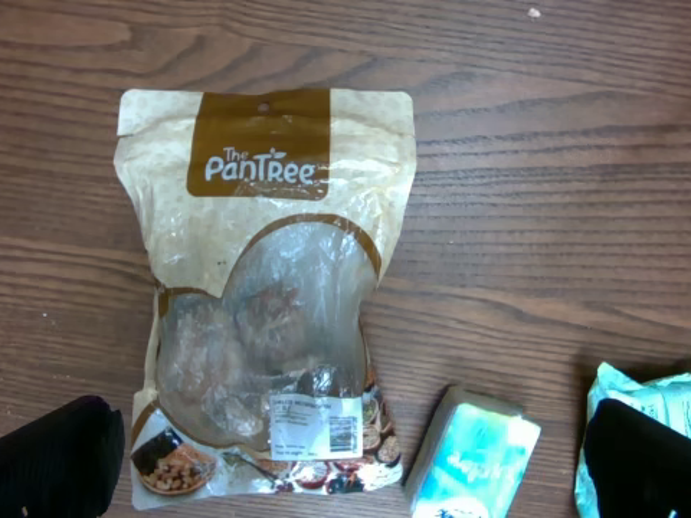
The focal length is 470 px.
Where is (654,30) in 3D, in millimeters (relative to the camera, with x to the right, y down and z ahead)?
(168, -125, 254)

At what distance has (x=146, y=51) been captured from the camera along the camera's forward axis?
250mm

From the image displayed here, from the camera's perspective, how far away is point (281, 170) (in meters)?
0.230

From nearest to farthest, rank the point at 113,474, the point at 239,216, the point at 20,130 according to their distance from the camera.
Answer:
the point at 113,474 → the point at 239,216 → the point at 20,130

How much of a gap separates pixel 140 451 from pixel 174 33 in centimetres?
22.5

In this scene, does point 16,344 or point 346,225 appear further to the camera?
point 16,344

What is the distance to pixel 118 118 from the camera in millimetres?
252

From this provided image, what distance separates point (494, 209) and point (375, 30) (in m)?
0.118

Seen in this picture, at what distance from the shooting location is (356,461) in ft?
0.836

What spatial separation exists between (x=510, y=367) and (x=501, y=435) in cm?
4.1

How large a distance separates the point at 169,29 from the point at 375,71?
0.113 metres

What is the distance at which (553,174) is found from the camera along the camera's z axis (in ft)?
0.862

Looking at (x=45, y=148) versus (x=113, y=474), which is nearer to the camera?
(x=113, y=474)

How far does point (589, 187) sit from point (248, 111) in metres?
0.192

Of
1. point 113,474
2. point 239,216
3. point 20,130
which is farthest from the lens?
point 20,130

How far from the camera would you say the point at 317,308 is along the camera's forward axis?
243 mm

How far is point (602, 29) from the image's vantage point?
25.4 centimetres

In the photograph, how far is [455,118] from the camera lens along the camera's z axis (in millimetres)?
258

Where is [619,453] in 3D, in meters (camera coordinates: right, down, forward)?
(0.049, 0.035, 0.083)

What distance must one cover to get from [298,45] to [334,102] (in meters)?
0.037

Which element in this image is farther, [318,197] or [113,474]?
[318,197]

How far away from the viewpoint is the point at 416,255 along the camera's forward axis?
0.875 feet

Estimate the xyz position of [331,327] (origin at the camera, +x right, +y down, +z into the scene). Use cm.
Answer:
(-0.7, 3.5, 24.3)
